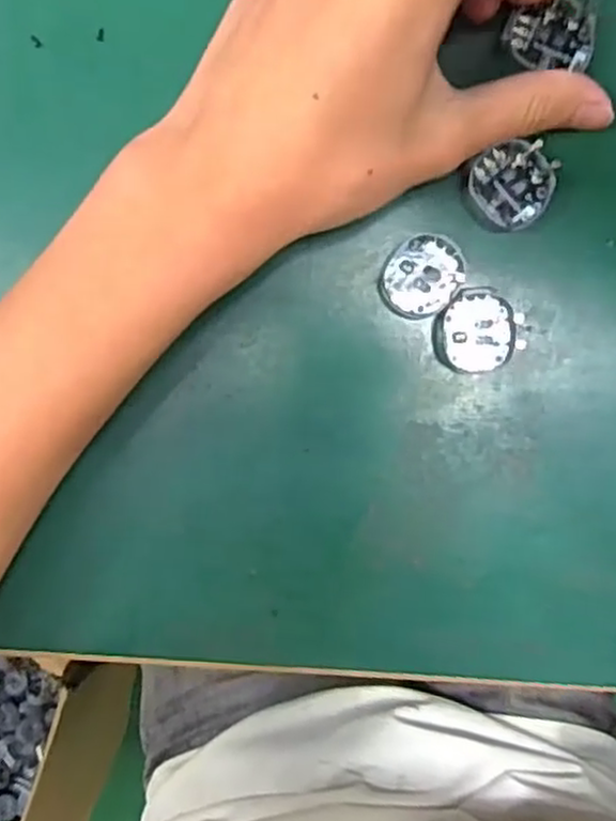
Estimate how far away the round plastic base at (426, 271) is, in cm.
25.9
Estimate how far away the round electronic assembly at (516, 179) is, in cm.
25.3
